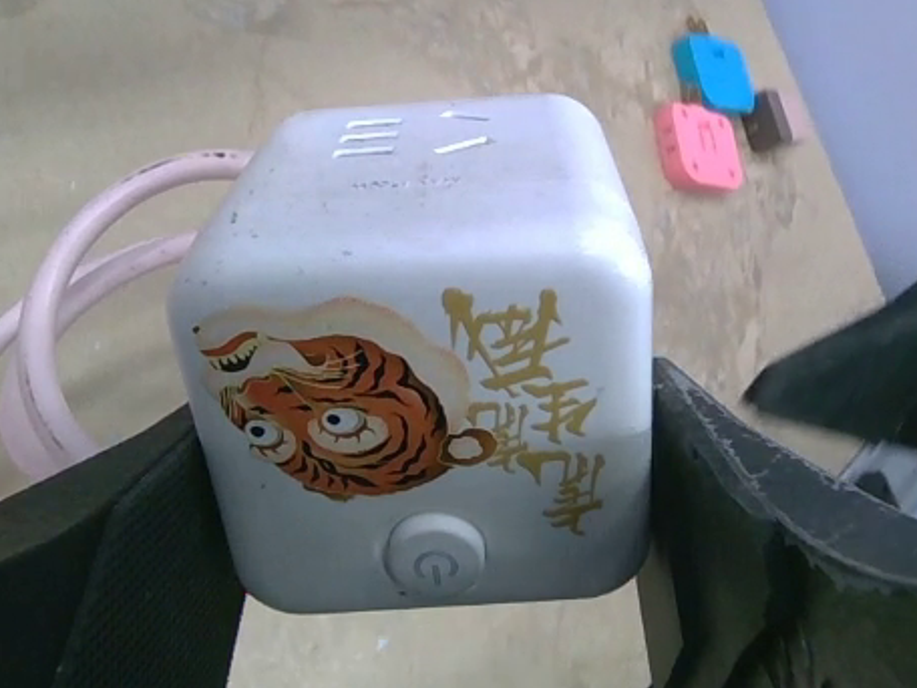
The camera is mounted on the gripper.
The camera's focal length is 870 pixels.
The width across the white cube socket at <413, 300> works out to 53 mm.
